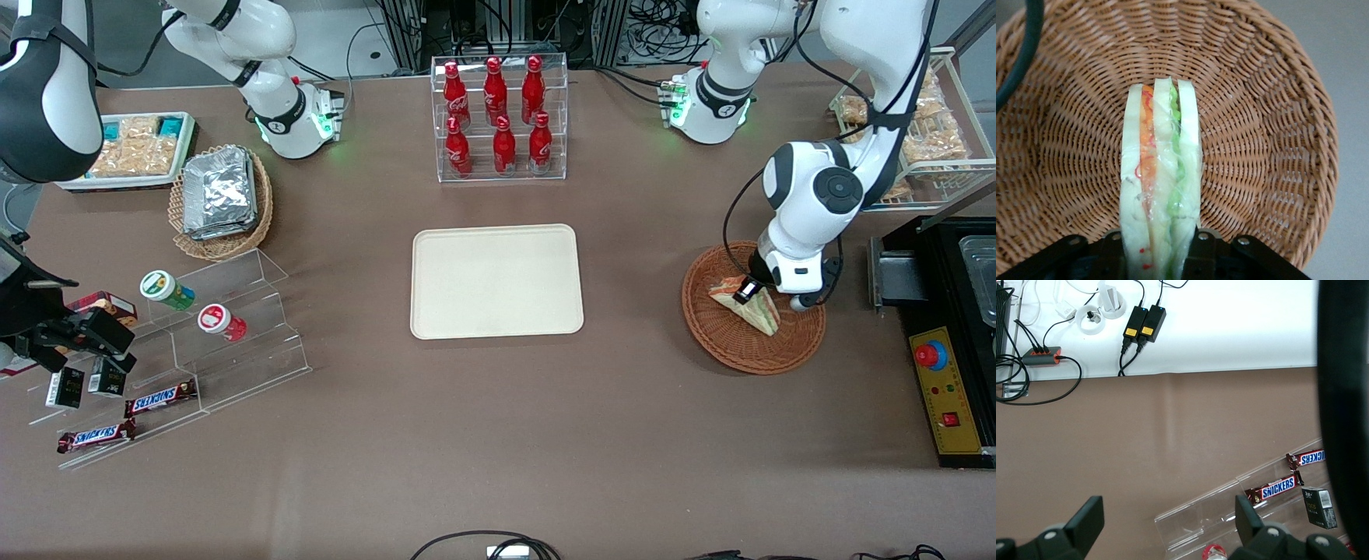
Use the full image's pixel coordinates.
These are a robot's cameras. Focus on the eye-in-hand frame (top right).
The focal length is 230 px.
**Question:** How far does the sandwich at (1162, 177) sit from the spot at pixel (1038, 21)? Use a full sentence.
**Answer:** Measured point to point, the spot at pixel (1038, 21) and the sandwich at (1162, 177) are 13.6 cm apart.

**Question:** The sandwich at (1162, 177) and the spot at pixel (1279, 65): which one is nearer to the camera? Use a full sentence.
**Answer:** When the sandwich at (1162, 177) and the spot at pixel (1279, 65) are compared by distance to the camera, the closer is the sandwich at (1162, 177).

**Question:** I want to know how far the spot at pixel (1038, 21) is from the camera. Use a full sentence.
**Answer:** From the viewpoint of this photo, the spot at pixel (1038, 21) is 15.9 cm away.

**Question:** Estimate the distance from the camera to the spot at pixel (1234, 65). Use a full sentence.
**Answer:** From the viewpoint of this photo, the spot at pixel (1234, 65) is 21.3 cm away.

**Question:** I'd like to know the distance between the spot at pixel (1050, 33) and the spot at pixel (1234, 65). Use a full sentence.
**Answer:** The spot at pixel (1050, 33) and the spot at pixel (1234, 65) are 15.2 cm apart.

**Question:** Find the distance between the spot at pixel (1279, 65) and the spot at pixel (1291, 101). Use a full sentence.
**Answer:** The distance from the spot at pixel (1279, 65) to the spot at pixel (1291, 101) is 3.1 cm.

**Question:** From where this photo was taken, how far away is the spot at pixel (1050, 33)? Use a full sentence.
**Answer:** In this image, the depth of the spot at pixel (1050, 33) is roughly 17.9 cm.

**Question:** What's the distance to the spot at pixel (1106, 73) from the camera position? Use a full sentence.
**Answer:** The range from the camera to the spot at pixel (1106, 73) is 21.1 cm.

